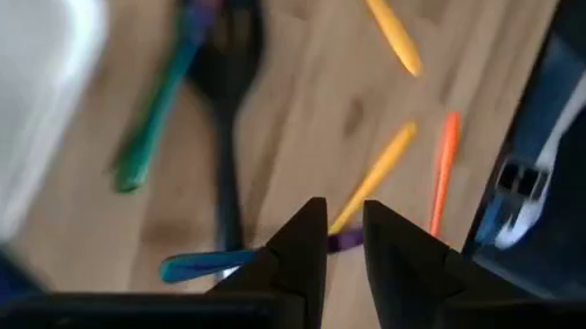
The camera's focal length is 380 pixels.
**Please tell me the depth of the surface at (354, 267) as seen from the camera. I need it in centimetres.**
Approximately 38.2 cm

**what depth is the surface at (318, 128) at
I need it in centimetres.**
Approximately 30.5 cm

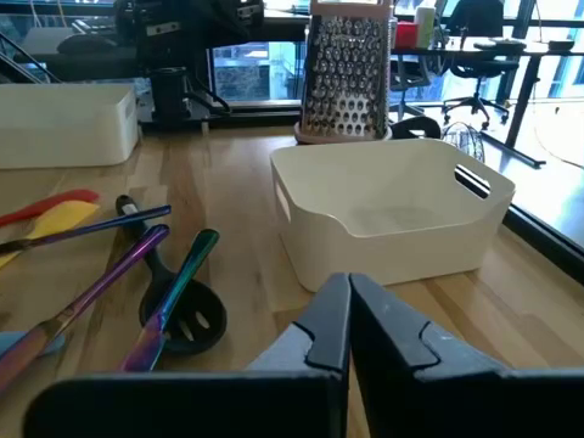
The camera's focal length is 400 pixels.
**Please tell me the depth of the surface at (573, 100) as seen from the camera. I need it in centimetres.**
Approximately 441.0 cm

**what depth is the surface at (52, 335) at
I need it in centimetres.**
Approximately 26.5 cm

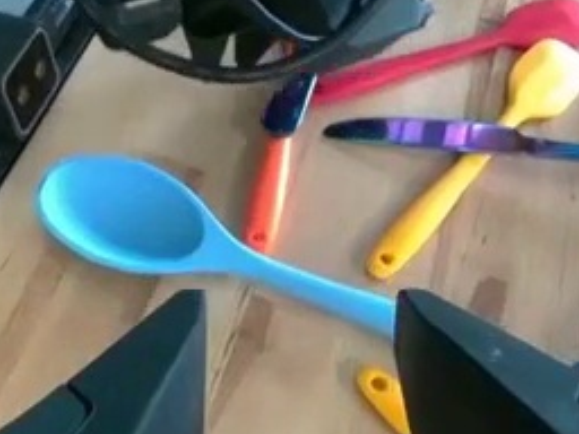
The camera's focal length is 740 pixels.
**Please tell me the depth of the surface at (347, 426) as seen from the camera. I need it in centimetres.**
Approximately 33.0 cm

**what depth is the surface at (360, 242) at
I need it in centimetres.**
Approximately 37.6 cm

